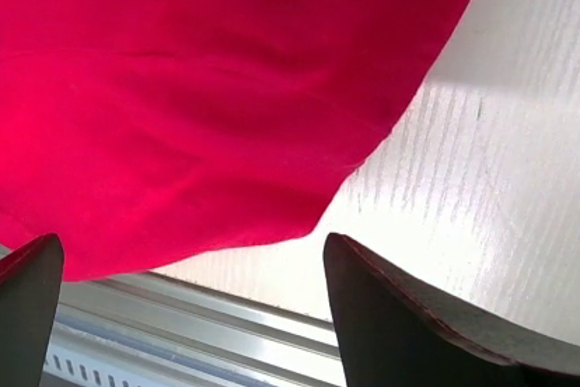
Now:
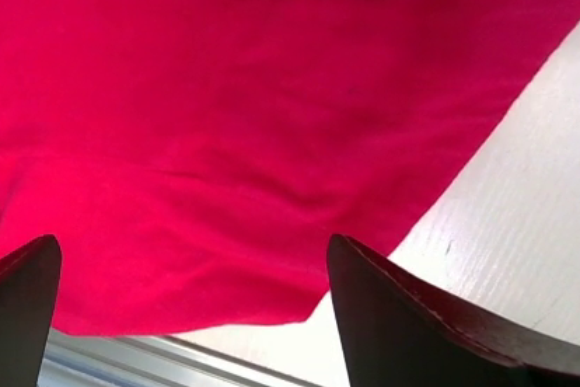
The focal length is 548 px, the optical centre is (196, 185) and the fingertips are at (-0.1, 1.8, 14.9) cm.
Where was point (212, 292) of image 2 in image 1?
[201, 207]
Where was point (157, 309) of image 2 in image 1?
[143, 236]
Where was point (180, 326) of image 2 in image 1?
[169, 255]
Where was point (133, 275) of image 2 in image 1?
[113, 196]
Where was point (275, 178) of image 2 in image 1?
[250, 39]
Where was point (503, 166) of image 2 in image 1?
out of view
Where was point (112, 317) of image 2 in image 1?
[98, 253]
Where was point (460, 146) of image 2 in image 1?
out of view
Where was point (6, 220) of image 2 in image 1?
out of view
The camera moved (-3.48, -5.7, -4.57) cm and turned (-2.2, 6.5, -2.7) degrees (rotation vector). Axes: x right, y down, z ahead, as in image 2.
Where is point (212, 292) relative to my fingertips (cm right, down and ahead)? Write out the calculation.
Same point in image 1: (201, 207)
Lens distortion: small
Corrected for the turn = (201, 207) rotated by (2.2, -6.5, 2.7) degrees = (138, 185)
Shift in y = 185 - 292 = -107 px
Pixels from centre = 185 - 185 = 0 px
Depth = (focal length * move down - pixels from centre * move ahead) / shift = (548 * (-5.7) - 0 * (-4.57)) / (-107) = (-3123.6 - 0) / (-107) = -3123.6 / (-107) = 29.2 cm
Right of the camera = (x - centre x) * depth / focal length = (212 - 196) * 29.2 / 548 = 0.9 cm
Down from the camera = (y - centre y) * depth / focal length = (292 - 185) * 29.2 / 548 = 5.7 cm
From the fingertips = (right, down, depth) - fingertips = (0.9, 5.7, 29.2) - (-0.1, 1.8, 14.9) = (1.0, 3.9, 14.3) cm
If I closed now, would that point be between the fingertips? no
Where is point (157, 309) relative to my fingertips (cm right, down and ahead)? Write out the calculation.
Same point in image 1: (143, 236)
Lens distortion: small
Corrected for the turn = (143, 236) rotated by (2.2, -6.5, 2.7) degrees = (78, 211)
Shift in y = 211 - 309 = -98 px
Pixels from centre = 211 - 185 = 26 px
Depth = (focal length * move down - pixels from centre * move ahead) / shift = (548 * (-5.7) - 26 * (-4.57)) / (-98) = (-3123.6 - (-118.82)) / (-98) = -3004.78 / (-98) = 30.7 cm
Right of the camera = (x - centre x) * depth / focal length = (157 - 196) * 30.7 / 548 = -2.2 cm
Down from the camera = (y - centre y) * depth / focal length = (309 - 185) * 30.7 / 548 = 6.9 cm
From the fingertips = (right, down, depth) - fingertips = (-2.2, 6.9, 30.7) - (-0.1, 1.8, 14.9) = (-2.1, 5.1, 15.8) cm
If I closed now, would that point be between the fingertips? no
